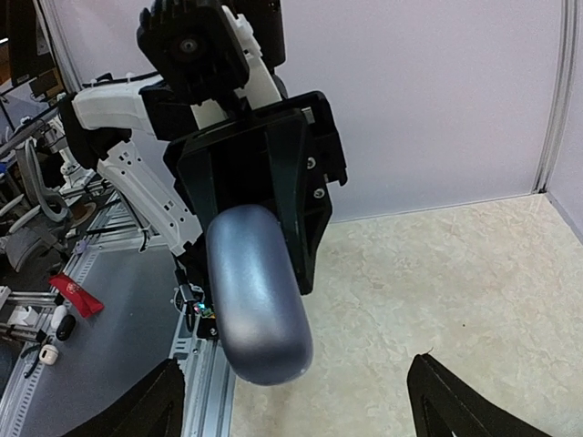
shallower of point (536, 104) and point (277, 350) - Point (277, 350)
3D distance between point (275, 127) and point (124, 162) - 359mm
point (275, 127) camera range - 146mm
